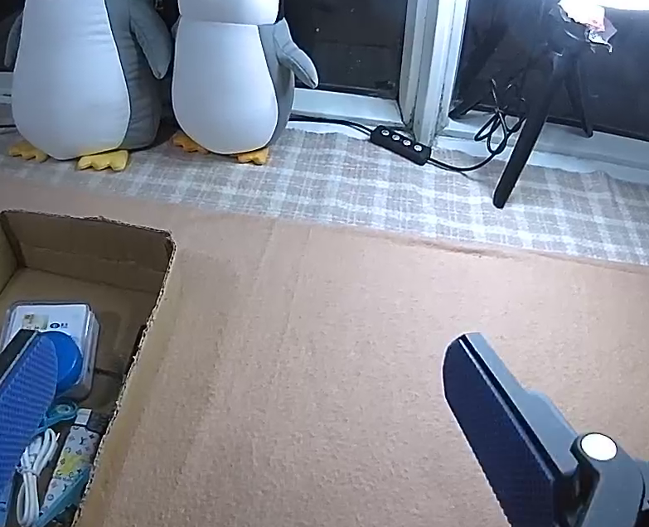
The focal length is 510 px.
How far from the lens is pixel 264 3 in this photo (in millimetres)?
420

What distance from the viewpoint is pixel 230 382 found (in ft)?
1.149

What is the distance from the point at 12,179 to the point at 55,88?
119 millimetres

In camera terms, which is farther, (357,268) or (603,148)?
(603,148)

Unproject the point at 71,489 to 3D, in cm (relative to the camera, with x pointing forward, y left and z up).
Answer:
(25.9, 14.3, -14.1)

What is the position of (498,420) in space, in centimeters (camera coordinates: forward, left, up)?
(9.0, -3.3, -3.0)

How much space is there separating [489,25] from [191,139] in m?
0.348

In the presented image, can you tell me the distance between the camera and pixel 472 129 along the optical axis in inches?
22.32

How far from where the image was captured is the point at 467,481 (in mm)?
308

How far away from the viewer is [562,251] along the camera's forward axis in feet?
1.506

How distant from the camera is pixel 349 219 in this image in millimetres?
473

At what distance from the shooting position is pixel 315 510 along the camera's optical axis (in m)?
0.292

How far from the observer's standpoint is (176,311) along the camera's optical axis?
37.8cm

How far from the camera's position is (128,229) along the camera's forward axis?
356 millimetres

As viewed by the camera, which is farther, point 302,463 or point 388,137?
point 388,137

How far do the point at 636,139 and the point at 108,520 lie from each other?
0.687m

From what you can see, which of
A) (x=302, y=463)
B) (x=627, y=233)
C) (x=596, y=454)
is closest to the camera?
(x=596, y=454)

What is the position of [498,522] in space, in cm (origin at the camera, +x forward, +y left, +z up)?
(28.8, -11.6, -16.8)

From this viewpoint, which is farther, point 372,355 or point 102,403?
point 372,355

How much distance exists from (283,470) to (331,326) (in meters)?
0.119

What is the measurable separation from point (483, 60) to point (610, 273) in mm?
259

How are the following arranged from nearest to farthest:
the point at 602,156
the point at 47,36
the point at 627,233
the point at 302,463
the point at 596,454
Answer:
the point at 596,454 → the point at 302,463 → the point at 47,36 → the point at 627,233 → the point at 602,156

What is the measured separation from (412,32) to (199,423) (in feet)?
1.410
